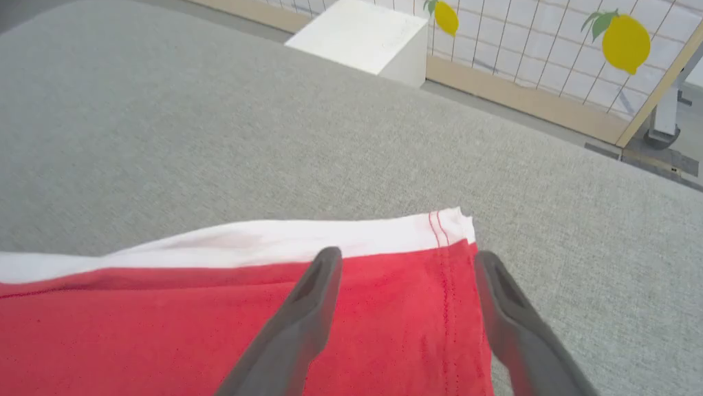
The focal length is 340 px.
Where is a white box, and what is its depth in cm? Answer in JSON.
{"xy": [362, 34], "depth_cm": 68.2}
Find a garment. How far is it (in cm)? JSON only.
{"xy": [128, 366], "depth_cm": 14.5}
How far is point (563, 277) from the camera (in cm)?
17.9
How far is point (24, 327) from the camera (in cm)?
15.0
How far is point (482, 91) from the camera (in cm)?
76.6
